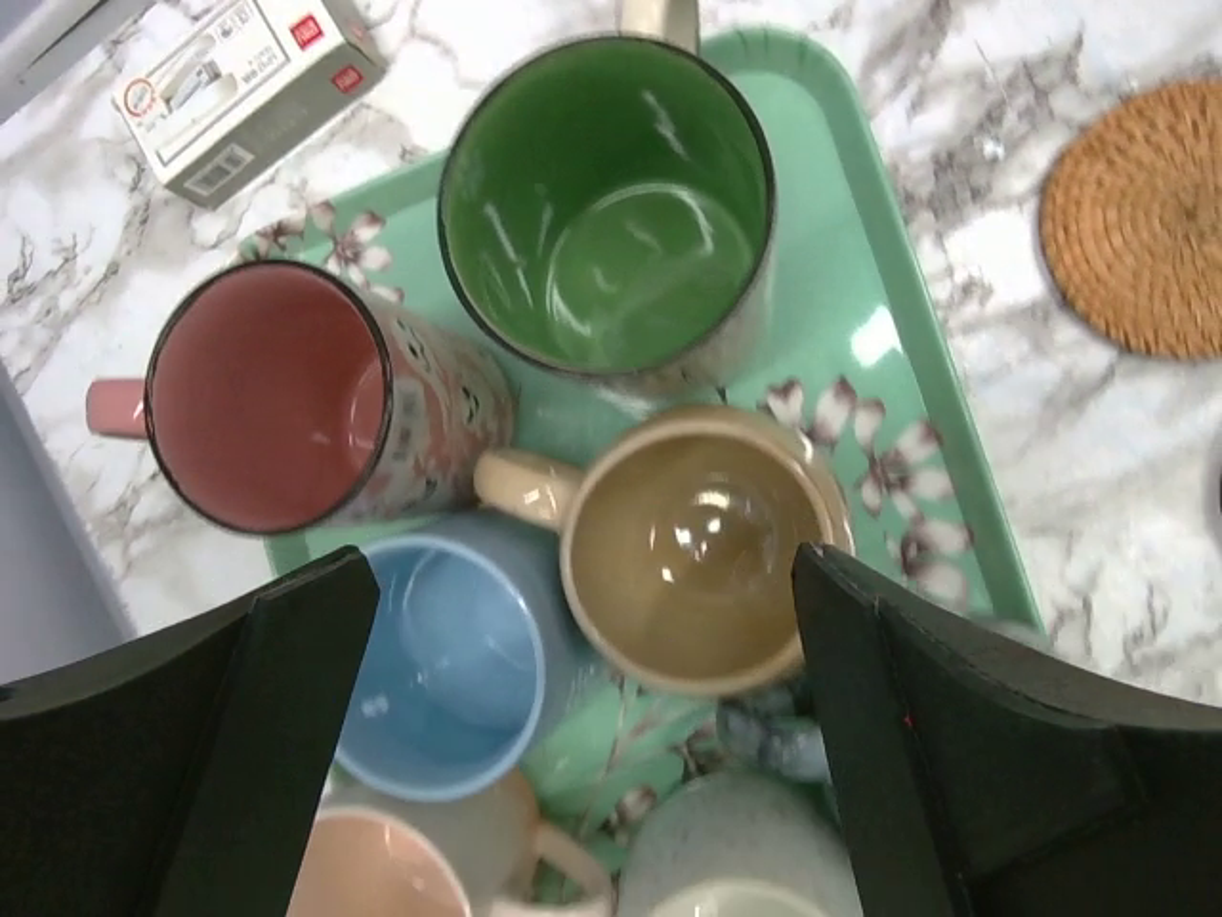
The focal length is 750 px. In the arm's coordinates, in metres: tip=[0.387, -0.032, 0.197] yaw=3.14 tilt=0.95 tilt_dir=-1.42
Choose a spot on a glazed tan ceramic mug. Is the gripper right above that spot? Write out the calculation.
Glazed tan ceramic mug: pixel (684, 524)
Going straight down, the gripper lands at: (679, 536)
Offset right in the picture ≈ 0.002 m
Offset up in the picture ≈ 0.005 m
Picture right, in the arm's axes = (cos(yaw), sin(yaw)) = (cos(3.14), sin(3.14)) = (-1.000, 0.002)
Picture up, in the arm's axes = (-sin(yaw), cos(yaw)) = (-0.002, -1.000)
Move = offset right × picture right + offset up × picture up = 0.002 × (-1.000, 0.002) + 0.005 × (-0.002, -1.000) = (-0.002, -0.005) m
Goal = tip + move = (0.387, -0.032) + (-0.002, -0.005) = (0.385, -0.037) m
Length of the move = √((-0.002)² + (-0.005)²) = 0.005 m
Lined up (within 0.02 m)? 0.005 < 0.02, so yes
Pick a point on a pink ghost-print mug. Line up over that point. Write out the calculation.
Pink ghost-print mug: pixel (298, 402)
Going straight down, the gripper lands at: (679, 536)
Offset right in the picture ≈ -0.141 m
Offset up in the picture ≈ 0.053 m
Picture right, in the arm's axes = (cos(yaw), sin(yaw)) = (cos(3.14), sin(3.14)) = (-1.000, 0.002)
Picture up, in the arm's axes = (-sin(yaw), cos(yaw)) = (-0.002, -1.000)
Move = offset right × picture right + offset up × picture up = -0.141 × (-1.000, 0.002) + 0.053 × (-0.002, -1.000) = (0.141, -0.053) m
Goal = tip + move = (0.387, -0.032) + (0.141, -0.053) = (0.528, -0.085) m
Length of the move = √(0.141² + (-0.053)²) = 0.151 m
Lined up already (within 0.02 m)? 0.151 ≥ 0.02, so no
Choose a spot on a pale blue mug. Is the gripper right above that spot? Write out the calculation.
Pale blue mug: pixel (478, 663)
Going straight down, the gripper lands at: (679, 536)
Offset right in the picture ≈ -0.091 m
Offset up in the picture ≈ -0.056 m
Picture right, in the arm's axes = (cos(yaw), sin(yaw)) = (cos(3.14), sin(3.14)) = (-1.000, 0.002)
Picture up, in the arm's axes = (-sin(yaw), cos(yaw)) = (-0.002, -1.000)
Move = offset right × picture right + offset up × picture up = -0.091 × (-1.000, 0.002) + (-0.056) × (-0.002, -1.000) = (0.091, 0.056) m
Goal = tip + move = (0.387, -0.032) + (0.091, 0.056) = (0.478, 0.024) m
Length of the move = √(0.091² + 0.056²) = 0.107 m
Lined up (within 0.02 m)? 0.107 ≥ 0.02, so no
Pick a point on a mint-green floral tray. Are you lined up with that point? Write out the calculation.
Mint-green floral tray: pixel (854, 371)
Going straight down, the gripper lands at: (679, 536)
Offset right in the picture ≈ 0.072 m
Offset up in the picture ≈ 0.067 m
Picture right, in the arm's axes = (cos(yaw), sin(yaw)) = (cos(3.14), sin(3.14)) = (-1.000, 0.002)
Picture up, in the arm's axes = (-sin(yaw), cos(yaw)) = (-0.002, -1.000)
Move = offset right × picture right + offset up × picture up = 0.072 × (-1.000, 0.002) + 0.067 × (-0.002, -1.000) = (-0.072, -0.067) m
Goal = tip + move = (0.387, -0.032) + (-0.072, -0.067) = (0.315, -0.099) m
Length of the move = √((-0.072)² + (-0.067)²) = 0.098 m
Lined up (within 0.02 m)? 0.098 ≥ 0.02, so no
